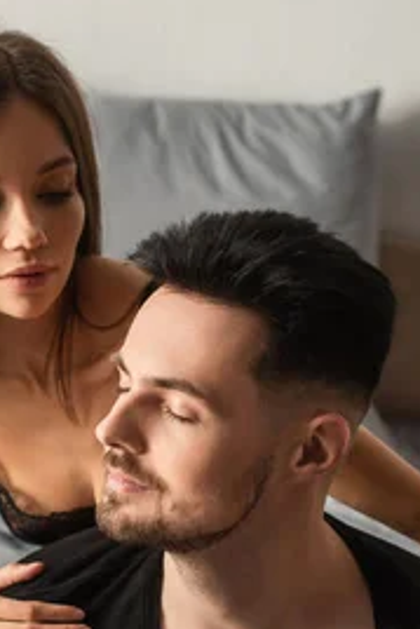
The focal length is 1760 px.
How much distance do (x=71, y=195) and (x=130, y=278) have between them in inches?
5.3

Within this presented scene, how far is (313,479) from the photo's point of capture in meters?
1.28

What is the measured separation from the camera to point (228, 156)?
2764 mm

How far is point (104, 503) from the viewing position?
1.22 m

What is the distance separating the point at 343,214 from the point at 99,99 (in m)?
0.44

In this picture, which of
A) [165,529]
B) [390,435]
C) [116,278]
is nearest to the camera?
[165,529]

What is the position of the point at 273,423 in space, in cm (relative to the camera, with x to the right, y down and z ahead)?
(4, 8, 124)

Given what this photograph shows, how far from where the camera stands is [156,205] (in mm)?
2706

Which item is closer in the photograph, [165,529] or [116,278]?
[165,529]

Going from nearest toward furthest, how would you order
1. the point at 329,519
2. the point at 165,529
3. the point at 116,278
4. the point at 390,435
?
the point at 165,529 < the point at 329,519 < the point at 116,278 < the point at 390,435

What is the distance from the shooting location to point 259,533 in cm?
126

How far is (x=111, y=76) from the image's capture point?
2.96 m

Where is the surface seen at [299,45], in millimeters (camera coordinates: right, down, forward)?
(142, -428, 2868)

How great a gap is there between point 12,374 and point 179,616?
490 millimetres

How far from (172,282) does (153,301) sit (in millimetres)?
20

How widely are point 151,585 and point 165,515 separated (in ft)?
0.49

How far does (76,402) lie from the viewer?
67.3 inches

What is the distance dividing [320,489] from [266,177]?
150 centimetres

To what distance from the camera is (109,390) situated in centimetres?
170

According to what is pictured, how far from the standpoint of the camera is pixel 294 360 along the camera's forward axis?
4.06ft

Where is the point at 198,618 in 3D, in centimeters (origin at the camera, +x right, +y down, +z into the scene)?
(-1, 23, 130)

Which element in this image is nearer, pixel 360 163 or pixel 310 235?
pixel 310 235

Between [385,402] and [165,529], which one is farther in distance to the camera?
[385,402]
